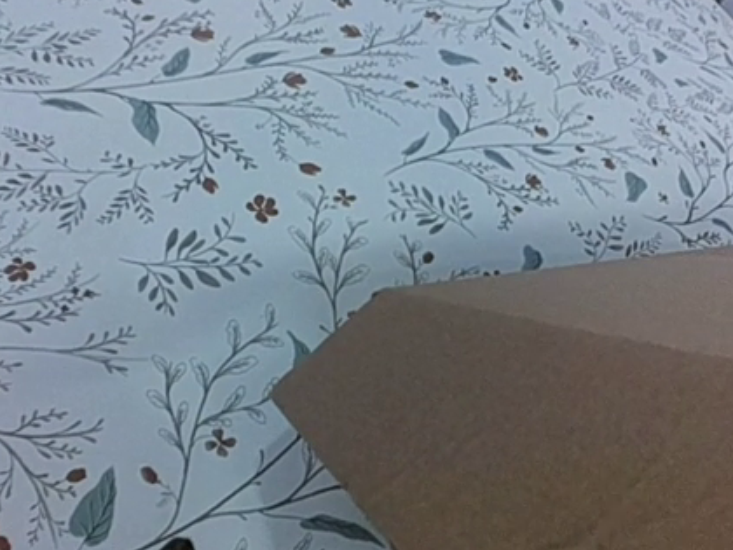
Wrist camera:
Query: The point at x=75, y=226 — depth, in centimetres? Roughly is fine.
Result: Close to 27cm.
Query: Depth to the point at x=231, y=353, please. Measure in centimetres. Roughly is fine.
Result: 26cm or so.
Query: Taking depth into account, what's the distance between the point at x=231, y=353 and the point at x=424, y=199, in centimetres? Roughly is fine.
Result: They're about 14cm apart.
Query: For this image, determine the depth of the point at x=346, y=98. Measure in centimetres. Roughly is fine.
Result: Roughly 37cm from the viewpoint.
